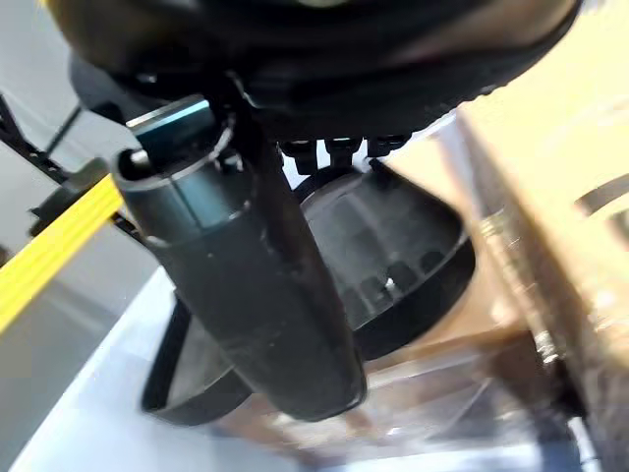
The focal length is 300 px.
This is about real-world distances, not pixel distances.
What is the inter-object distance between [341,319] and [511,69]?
62mm

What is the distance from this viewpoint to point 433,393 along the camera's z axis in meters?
0.20

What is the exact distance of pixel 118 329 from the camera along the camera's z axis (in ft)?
0.94

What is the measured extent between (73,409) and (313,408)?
0.828 ft

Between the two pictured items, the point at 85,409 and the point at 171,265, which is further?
the point at 85,409

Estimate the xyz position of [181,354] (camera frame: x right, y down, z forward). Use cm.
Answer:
(-13.6, 11.4, 30.9)

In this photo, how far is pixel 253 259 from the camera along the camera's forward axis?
5.6 centimetres

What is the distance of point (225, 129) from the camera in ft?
0.16

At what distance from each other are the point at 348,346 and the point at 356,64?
0.217 feet

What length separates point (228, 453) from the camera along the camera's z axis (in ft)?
0.99

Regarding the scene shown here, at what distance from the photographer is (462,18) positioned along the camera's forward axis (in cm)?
4.3

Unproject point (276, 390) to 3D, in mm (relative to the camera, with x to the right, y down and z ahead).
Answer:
(-9, 38, 77)

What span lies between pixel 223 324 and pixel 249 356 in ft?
0.04

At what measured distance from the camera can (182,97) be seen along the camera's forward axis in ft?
0.16

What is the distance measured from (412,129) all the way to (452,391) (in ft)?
0.65

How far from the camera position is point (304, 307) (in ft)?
0.21

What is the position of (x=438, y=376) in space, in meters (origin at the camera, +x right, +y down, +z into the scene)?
(0.083, 0.086, 0.194)

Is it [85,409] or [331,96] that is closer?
[331,96]

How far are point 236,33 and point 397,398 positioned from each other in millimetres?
234

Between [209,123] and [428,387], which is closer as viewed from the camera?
[209,123]

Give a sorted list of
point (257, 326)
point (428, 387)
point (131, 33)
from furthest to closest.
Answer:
point (428, 387)
point (257, 326)
point (131, 33)

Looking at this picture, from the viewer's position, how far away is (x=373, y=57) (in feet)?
0.15

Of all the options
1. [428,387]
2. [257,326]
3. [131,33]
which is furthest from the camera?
[428,387]
